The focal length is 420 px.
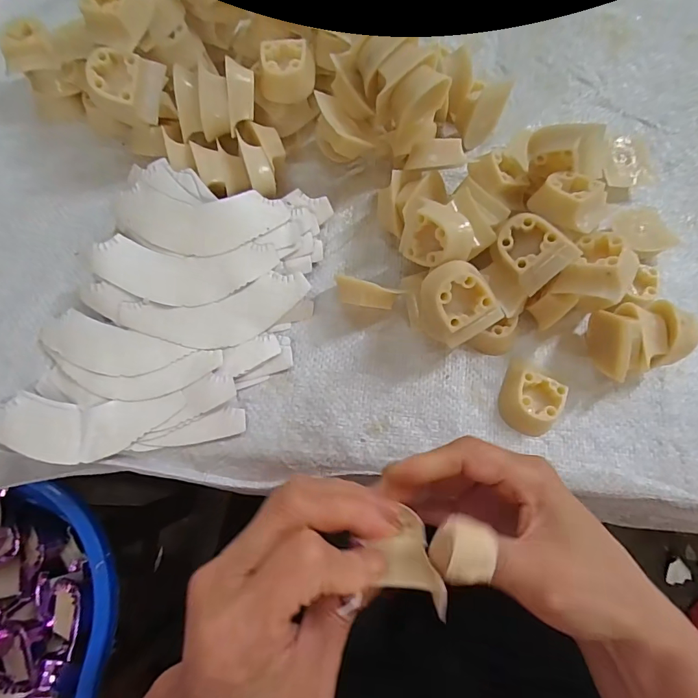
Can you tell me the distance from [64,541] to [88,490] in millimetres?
566

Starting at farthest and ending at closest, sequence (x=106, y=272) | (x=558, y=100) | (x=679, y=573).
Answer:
(x=679, y=573) → (x=558, y=100) → (x=106, y=272)

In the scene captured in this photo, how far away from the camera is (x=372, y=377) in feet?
0.920

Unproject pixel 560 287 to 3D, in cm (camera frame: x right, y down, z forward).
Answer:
(12.9, -3.7, 25.8)

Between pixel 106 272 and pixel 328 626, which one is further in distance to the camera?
pixel 106 272

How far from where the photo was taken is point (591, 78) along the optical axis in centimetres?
36.0

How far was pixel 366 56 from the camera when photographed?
0.261 m

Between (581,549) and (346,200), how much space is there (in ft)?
0.854

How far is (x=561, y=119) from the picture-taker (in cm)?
34.7

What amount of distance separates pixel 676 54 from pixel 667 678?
1.598 feet

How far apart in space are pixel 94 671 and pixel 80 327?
0.249 meters

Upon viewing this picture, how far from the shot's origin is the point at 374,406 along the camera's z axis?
275 millimetres

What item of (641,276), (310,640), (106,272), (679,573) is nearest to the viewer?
(310,640)

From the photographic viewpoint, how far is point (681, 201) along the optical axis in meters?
0.334

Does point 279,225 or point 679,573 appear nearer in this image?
point 279,225

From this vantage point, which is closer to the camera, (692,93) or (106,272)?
(106,272)

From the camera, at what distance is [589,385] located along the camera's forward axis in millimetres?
285

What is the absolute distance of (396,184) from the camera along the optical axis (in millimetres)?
284

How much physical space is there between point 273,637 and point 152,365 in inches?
7.15

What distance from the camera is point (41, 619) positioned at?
357 millimetres

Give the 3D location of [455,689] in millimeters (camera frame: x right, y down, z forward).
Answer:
(89, 286, 355)

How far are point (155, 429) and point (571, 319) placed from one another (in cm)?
28.9

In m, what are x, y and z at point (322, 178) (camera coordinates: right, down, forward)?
(-0.020, -0.131, 0.326)
